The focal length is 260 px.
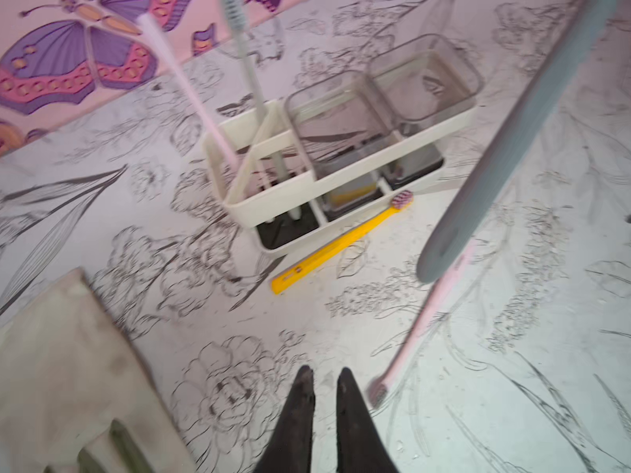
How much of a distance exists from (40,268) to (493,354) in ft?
1.65

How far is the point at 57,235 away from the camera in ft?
1.13

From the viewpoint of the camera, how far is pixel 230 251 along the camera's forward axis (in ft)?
1.01

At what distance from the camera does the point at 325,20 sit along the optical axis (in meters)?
0.42

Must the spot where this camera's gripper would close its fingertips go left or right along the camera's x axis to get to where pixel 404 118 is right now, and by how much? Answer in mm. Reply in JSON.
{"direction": "right", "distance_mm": 67}

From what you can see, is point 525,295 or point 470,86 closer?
point 470,86

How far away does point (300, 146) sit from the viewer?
204 millimetres

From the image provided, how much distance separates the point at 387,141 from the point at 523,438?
254 millimetres

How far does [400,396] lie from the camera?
237 millimetres

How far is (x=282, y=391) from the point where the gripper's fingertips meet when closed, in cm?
18.1

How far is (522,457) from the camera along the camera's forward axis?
0.692ft

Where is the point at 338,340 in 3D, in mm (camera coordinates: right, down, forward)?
(23, 95, 259)

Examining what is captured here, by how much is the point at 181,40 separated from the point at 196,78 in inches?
3.24

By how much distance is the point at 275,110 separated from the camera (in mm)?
222

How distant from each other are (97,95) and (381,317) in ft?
1.74

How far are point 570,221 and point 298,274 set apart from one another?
0.29m

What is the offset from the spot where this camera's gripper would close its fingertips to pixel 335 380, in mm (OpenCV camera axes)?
(15, 76, 152)

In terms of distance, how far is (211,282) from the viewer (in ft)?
0.98

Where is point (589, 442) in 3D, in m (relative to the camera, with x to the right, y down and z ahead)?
(0.221, 0.155, 0.208)

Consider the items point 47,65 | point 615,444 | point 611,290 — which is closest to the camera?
point 615,444

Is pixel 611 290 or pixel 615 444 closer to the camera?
pixel 615 444

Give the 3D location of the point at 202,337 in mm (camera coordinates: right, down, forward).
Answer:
(-115, 97, 278)

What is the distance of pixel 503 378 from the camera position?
0.754 feet

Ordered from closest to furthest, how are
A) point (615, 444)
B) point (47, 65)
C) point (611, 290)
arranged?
1. point (615, 444)
2. point (611, 290)
3. point (47, 65)

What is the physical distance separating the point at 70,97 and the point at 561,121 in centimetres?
68.8

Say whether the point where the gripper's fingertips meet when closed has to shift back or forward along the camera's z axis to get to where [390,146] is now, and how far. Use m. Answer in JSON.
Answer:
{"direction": "forward", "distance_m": 0.114}

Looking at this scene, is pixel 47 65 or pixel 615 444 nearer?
pixel 615 444
